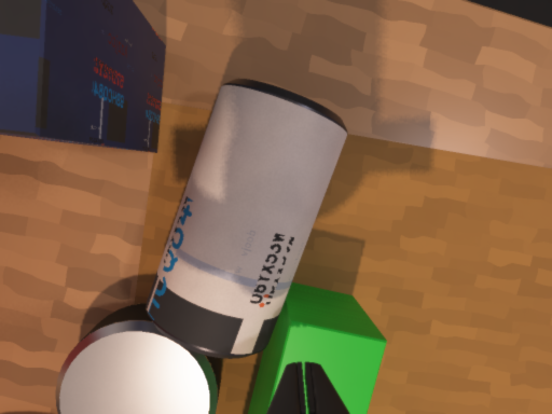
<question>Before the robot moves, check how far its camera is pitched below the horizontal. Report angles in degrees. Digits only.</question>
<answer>83</answer>
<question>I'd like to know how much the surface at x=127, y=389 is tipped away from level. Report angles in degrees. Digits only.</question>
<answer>0</answer>
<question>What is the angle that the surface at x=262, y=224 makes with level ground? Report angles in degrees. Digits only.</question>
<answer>13</answer>
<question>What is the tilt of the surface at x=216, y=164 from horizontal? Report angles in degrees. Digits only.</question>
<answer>40</answer>
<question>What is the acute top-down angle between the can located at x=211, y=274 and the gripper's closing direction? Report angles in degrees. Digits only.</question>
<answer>69</answer>
